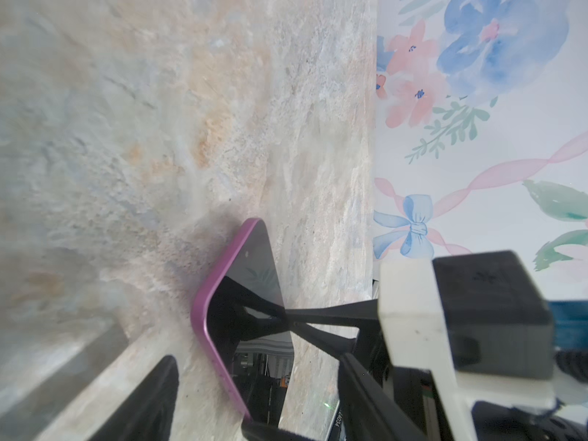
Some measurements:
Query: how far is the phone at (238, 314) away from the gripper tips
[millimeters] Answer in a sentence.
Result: It's 35 mm.
